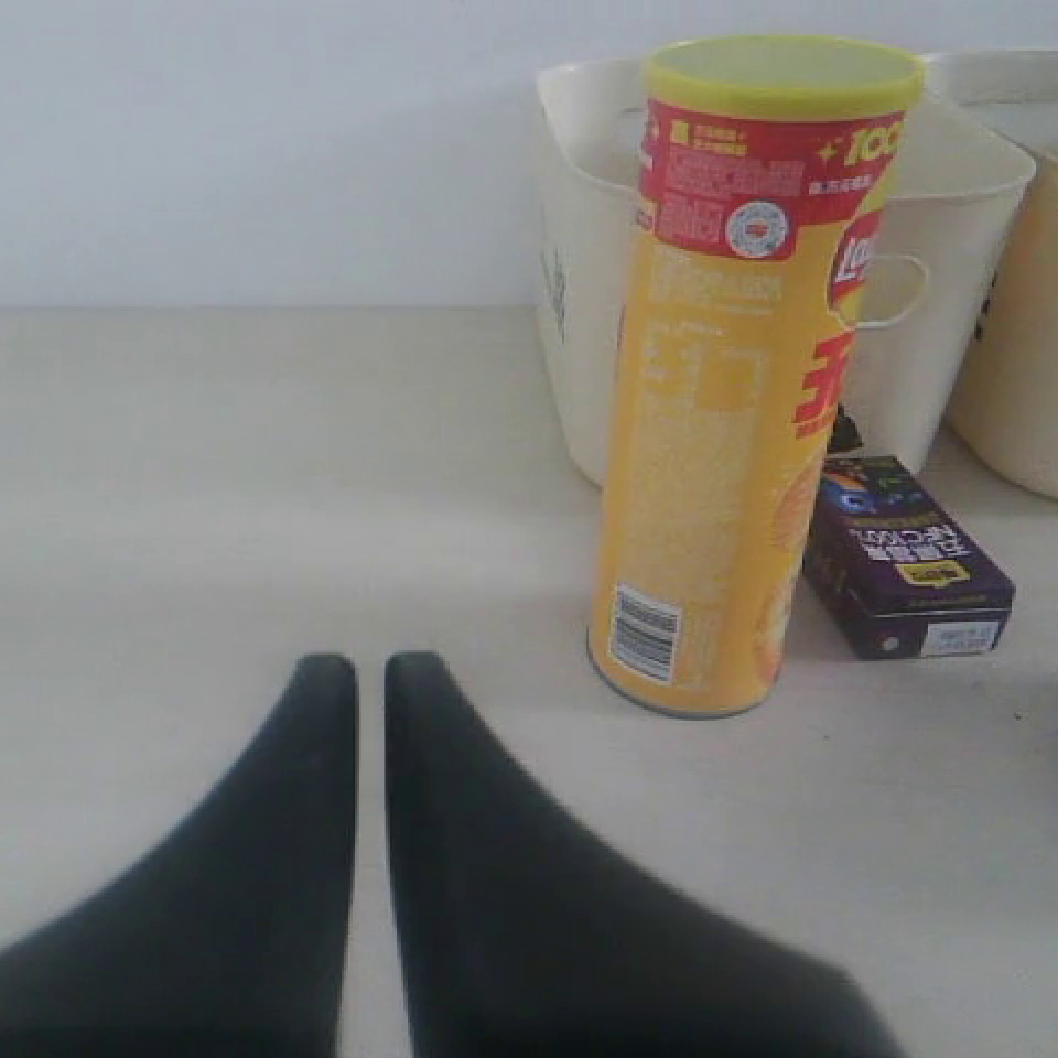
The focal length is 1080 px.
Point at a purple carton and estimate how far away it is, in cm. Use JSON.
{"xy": [904, 587], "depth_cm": 37.0}
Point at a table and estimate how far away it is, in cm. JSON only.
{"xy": [7, 483], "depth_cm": 51.0}
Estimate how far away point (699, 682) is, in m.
0.359
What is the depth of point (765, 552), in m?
0.331
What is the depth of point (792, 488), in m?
0.323
